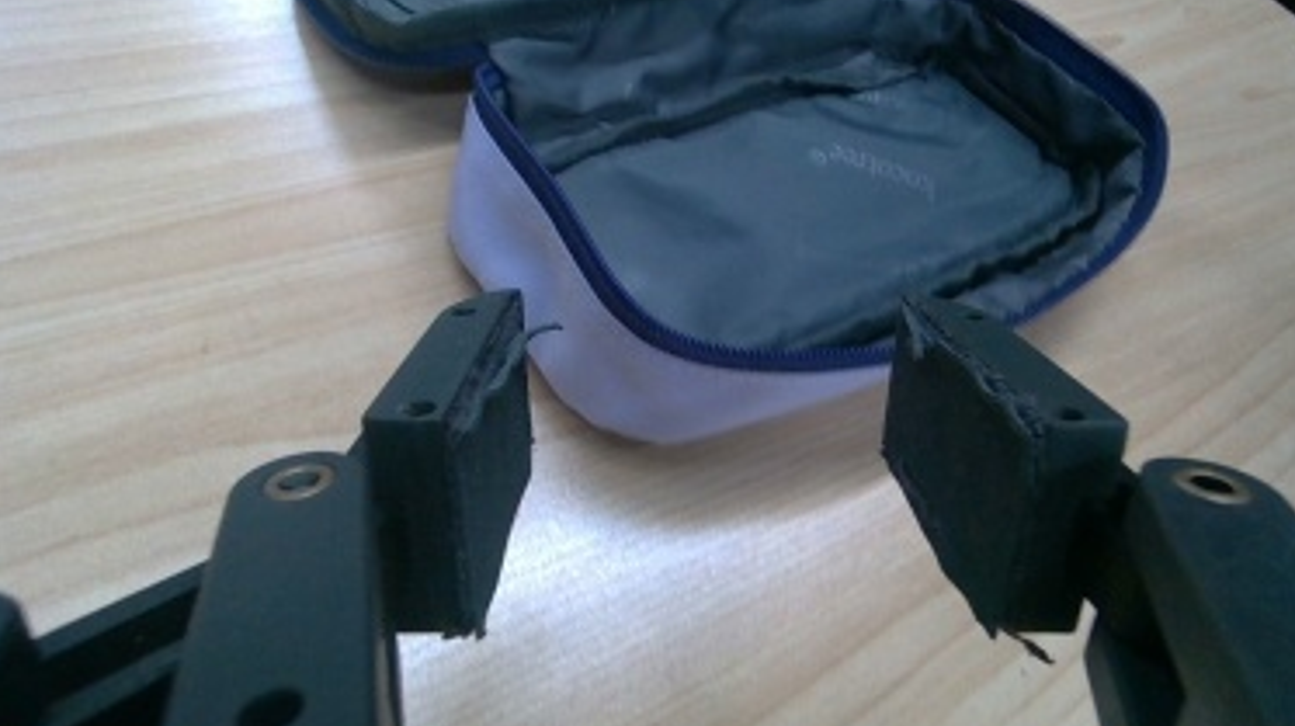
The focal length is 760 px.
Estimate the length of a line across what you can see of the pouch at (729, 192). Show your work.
Actual size ≈ 20.3 cm
Edge pixels: (456, 192), (1157, 192)
Apparent size = 1157 − 456 = 701 px
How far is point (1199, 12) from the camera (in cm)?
39.7
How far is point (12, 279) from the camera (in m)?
0.174
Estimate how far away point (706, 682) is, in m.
0.160
